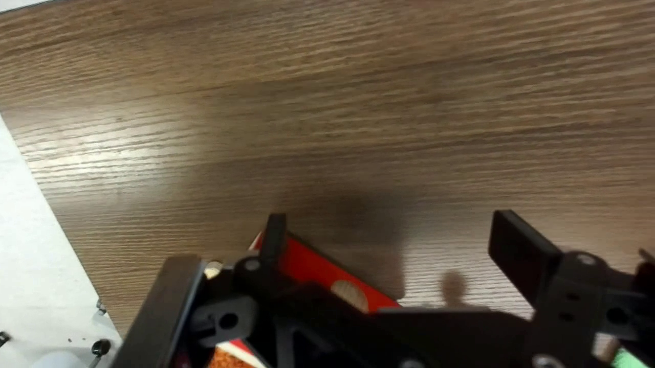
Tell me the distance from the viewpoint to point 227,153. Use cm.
Maybe 23.0 cm.
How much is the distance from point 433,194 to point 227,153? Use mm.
About 127 mm apart.
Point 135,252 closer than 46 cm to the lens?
Yes.
